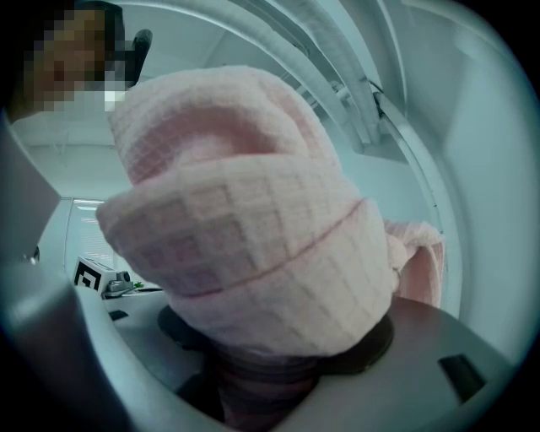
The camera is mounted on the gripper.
What distance separates the point at (387, 177) from the camera?
857 millimetres

Estimate the real-world distance between the point at (377, 189) and the point at (387, 177).
140 millimetres

The point at (334, 126) from the point at (378, 146), distance?
561 millimetres

Looking at this photo, would you say the point at (378, 146) is nearer to the camera than the point at (334, 126)? Yes or no?
yes

So how far away from us is the point at (384, 168) in this picture?
874 millimetres

So how far is the point at (385, 163) from the point at (384, 168)?
49 millimetres

